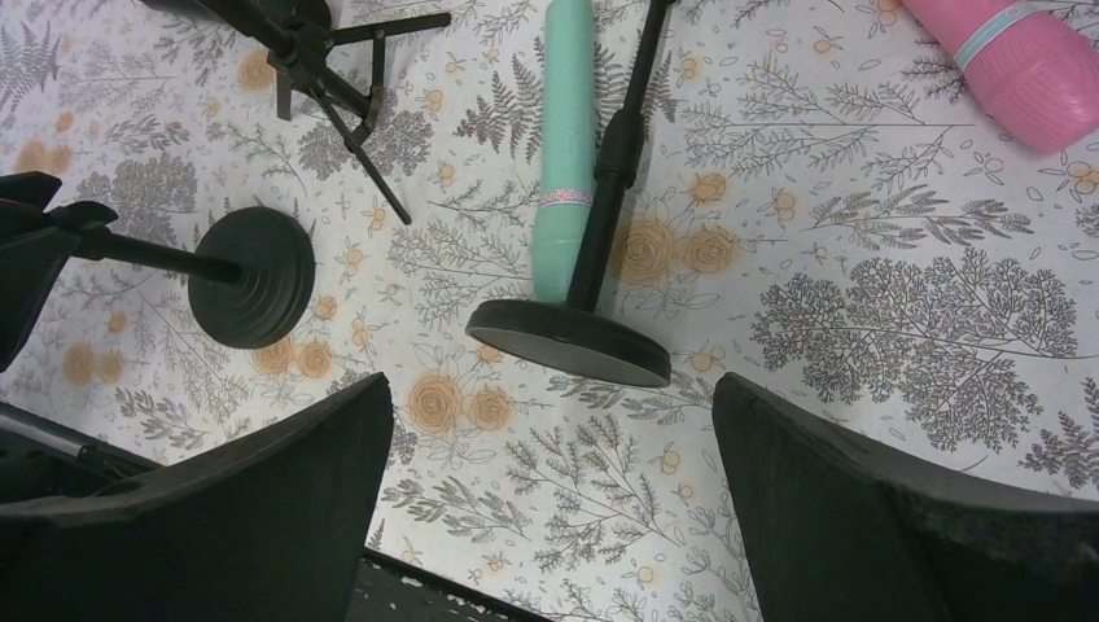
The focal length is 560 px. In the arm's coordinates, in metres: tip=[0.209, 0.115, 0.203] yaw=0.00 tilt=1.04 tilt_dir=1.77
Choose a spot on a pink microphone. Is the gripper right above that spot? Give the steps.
Pink microphone: at (1028, 61)
Spot straight below the gripper: (648, 388)
Gap right in the picture ~ 0.185 m
Gap up in the picture ~ 0.154 m
Picture right, in the arm's axes = (cos(yaw), sin(yaw)) = (cos(0.00), sin(0.00)) = (1.000, 0.000)
Picture up, in the arm's axes = (-sin(yaw), cos(yaw)) = (0.000, 1.000)
Move = gap right * picture right + gap up * picture up = 0.185 * (1.000, 0.000) + 0.154 * (0.000, 1.000) = (0.185, 0.154) m
Goal = tip + move = (0.209, 0.115) + (0.185, 0.154) = (0.394, 0.269) m
Length of the move = sqrt(0.185**2 + 0.154**2) = 0.241 m
Lined up (within 0.02 m)? 0.241 >= 0.02, so no
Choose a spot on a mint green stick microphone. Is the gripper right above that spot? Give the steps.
Mint green stick microphone: at (578, 113)
Spot straight below the gripper: (648, 388)
Gap right in the picture ~ -0.040 m
Gap up in the picture ~ 0.168 m
Picture right, in the arm's axes = (cos(yaw), sin(yaw)) = (cos(0.00), sin(0.00)) = (1.000, 0.000)
Picture up, in the arm's axes = (-sin(yaw), cos(yaw)) = (0.000, 1.000)
Move = gap right * picture right + gap up * picture up = -0.040 * (1.000, 0.000) + 0.168 * (0.000, 1.000) = (-0.040, 0.168) m
Goal = tip + move = (0.209, 0.115) + (-0.040, 0.168) = (0.169, 0.283) m
Length of the move = sqrt((-0.040)**2 + 0.168**2) = 0.173 m
Lined up (within 0.02 m)? 0.173 >= 0.02, so no
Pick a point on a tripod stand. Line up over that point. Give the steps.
Tripod stand: at (300, 39)
Spot straight below the gripper: (648, 388)
Gap right in the picture ~ -0.194 m
Gap up in the picture ~ 0.208 m
Picture right, in the arm's axes = (cos(yaw), sin(yaw)) = (cos(0.00), sin(0.00)) = (1.000, 0.000)
Picture up, in the arm's axes = (-sin(yaw), cos(yaw)) = (0.000, 1.000)
Move = gap right * picture right + gap up * picture up = -0.194 * (1.000, 0.000) + 0.208 * (0.000, 1.000) = (-0.194, 0.208) m
Goal = tip + move = (0.209, 0.115) + (-0.194, 0.208) = (0.015, 0.323) m
Length of the move = sqrt((-0.194)**2 + 0.208**2) = 0.284 m
Lined up before the move (within 0.02 m)? 0.284 >= 0.02, so no
